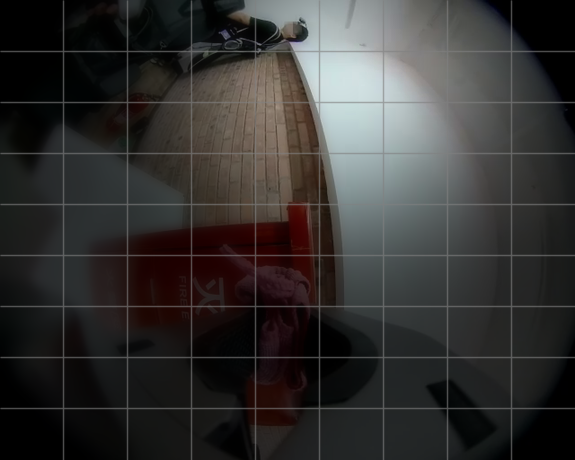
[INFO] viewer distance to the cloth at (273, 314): 3.5 inches
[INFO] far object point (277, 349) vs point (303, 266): point (303, 266)
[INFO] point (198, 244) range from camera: 5.8 inches
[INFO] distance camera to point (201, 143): 25.0 inches
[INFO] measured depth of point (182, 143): 25.3 inches
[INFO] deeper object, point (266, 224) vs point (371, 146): point (371, 146)
